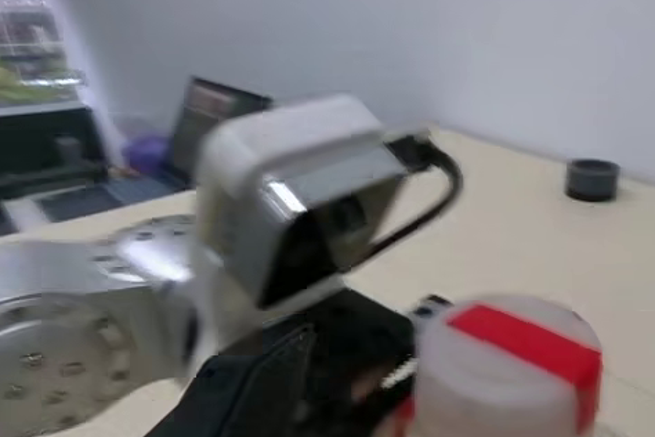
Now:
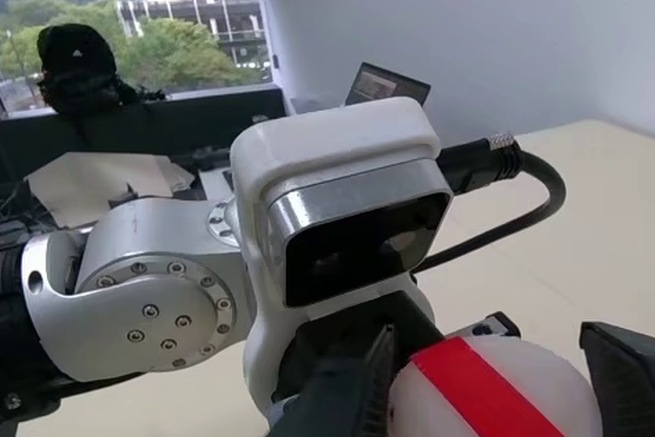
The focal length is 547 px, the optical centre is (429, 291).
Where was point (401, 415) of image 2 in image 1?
moved
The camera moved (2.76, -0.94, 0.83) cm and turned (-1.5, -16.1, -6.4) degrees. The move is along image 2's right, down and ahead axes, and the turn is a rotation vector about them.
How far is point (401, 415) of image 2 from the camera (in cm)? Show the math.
Match in image 1: it moved, so can't triangulate
Estimated depth ≈ 9.7 cm
